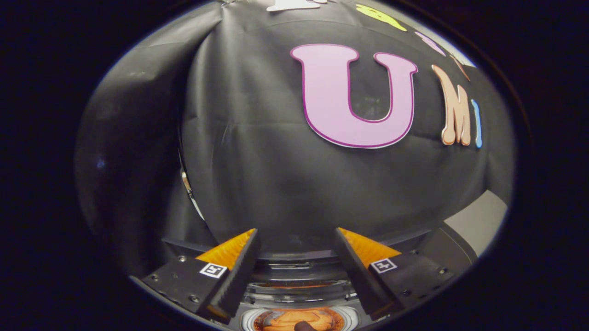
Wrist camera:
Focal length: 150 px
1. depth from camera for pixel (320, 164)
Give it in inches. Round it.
14in
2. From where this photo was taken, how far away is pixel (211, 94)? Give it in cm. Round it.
23cm
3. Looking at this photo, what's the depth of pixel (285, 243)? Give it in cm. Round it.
41cm
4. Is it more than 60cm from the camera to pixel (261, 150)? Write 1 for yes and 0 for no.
0
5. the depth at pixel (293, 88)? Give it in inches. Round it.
11in
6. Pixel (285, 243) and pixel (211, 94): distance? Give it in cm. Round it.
49cm
